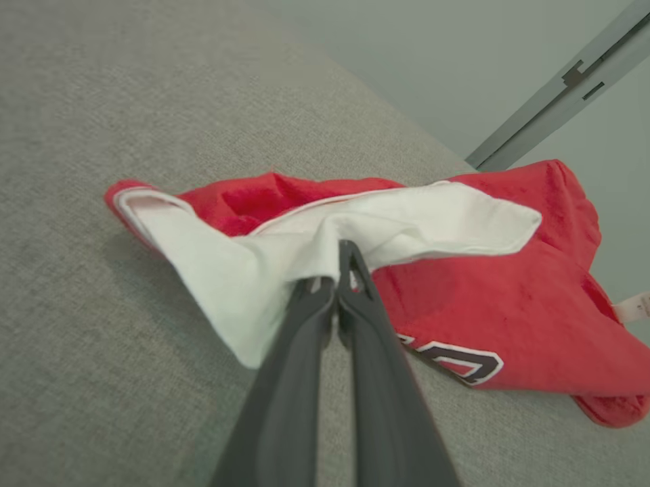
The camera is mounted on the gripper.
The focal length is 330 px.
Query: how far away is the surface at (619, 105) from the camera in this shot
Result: 52.1 centimetres
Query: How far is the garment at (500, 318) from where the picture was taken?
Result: 17.5 centimetres
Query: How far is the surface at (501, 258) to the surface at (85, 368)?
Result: 21.3 centimetres
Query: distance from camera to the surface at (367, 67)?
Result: 59.3 centimetres
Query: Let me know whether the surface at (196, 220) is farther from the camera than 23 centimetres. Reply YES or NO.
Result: NO
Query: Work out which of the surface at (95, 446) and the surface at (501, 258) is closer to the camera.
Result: The surface at (95, 446)
